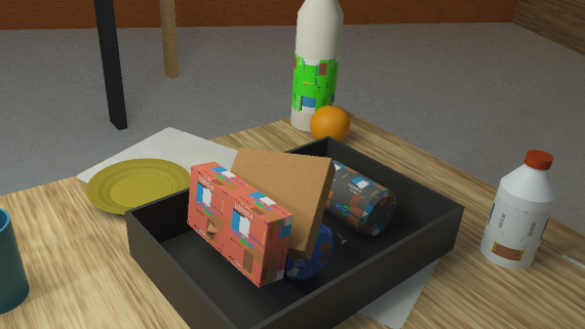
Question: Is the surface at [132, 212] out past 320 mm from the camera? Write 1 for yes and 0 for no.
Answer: 1

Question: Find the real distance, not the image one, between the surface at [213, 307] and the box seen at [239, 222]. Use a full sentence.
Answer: The estimated distance from the box seen at [239, 222] to the surface at [213, 307] is 105 mm.

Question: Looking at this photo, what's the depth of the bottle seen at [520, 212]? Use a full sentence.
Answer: From the look of it, the bottle seen at [520, 212] is 674 mm from the camera.

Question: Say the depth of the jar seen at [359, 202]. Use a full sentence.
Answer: Measured from the camera, the jar seen at [359, 202] is 713 mm away.

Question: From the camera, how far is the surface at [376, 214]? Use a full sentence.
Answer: The depth of the surface at [376, 214] is 721 mm.

